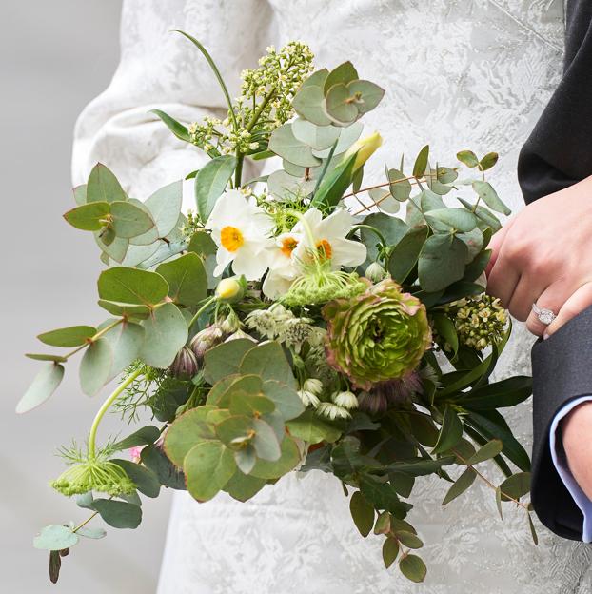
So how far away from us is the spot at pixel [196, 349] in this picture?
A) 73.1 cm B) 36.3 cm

A

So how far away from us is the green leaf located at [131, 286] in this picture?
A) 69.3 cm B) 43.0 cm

A

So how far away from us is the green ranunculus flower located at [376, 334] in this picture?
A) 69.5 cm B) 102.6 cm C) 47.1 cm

A

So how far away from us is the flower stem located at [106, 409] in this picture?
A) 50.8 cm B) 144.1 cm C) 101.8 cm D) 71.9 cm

D

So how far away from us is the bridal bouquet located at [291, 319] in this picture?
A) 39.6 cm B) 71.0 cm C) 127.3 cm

B

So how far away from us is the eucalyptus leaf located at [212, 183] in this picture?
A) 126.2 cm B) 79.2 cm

B

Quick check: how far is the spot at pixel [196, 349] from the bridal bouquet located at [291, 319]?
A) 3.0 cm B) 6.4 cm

B

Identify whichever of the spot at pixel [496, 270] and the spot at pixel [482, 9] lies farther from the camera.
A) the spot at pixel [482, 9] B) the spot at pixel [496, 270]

A

